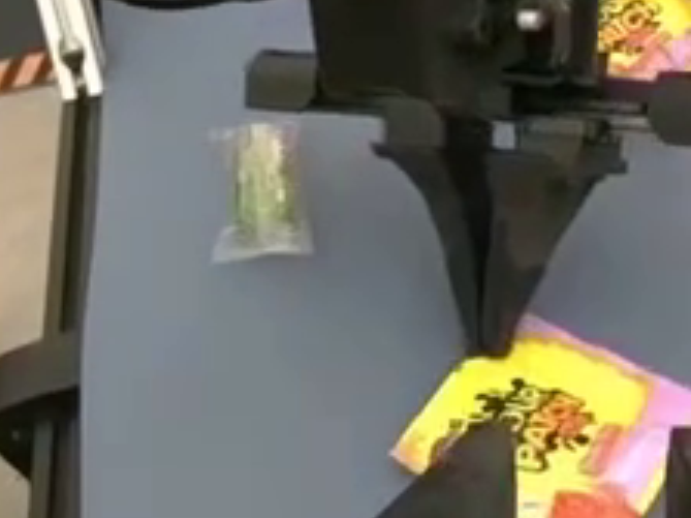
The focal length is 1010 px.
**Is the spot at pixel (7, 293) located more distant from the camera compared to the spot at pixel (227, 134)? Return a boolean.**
true

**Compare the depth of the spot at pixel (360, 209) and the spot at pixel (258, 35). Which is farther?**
spot at pixel (258, 35)

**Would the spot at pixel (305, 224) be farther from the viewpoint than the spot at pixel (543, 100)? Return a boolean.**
true

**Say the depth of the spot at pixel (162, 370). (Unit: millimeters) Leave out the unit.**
366

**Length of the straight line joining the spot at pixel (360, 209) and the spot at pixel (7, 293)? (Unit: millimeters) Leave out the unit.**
1296

